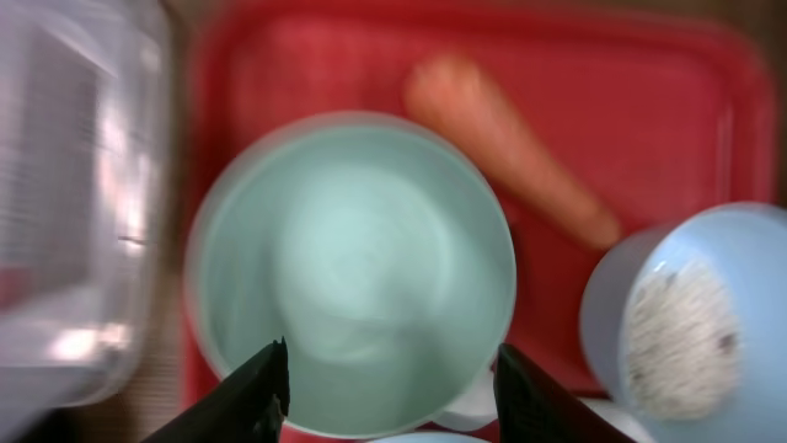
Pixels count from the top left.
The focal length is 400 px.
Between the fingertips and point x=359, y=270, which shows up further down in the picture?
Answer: the fingertips
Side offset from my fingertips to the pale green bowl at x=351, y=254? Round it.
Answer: left by 2 centimetres
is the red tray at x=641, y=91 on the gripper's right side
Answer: yes
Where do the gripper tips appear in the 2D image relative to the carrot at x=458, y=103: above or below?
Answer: below
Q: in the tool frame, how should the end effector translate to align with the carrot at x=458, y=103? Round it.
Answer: right by 3 centimetres, up by 4 centimetres
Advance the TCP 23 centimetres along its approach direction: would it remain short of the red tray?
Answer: no
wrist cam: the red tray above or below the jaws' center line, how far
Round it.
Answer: up by 4 centimetres
